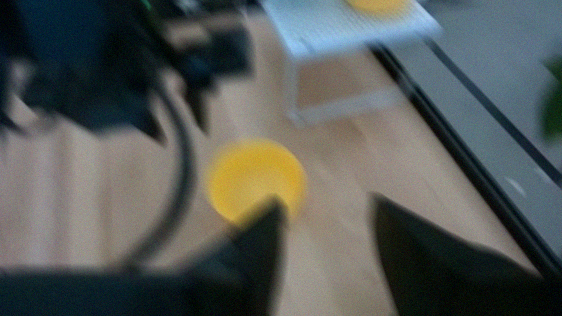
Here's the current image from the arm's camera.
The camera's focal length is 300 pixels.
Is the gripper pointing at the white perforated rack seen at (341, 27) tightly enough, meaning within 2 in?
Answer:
no
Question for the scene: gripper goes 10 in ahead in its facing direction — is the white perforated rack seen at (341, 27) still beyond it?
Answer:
yes
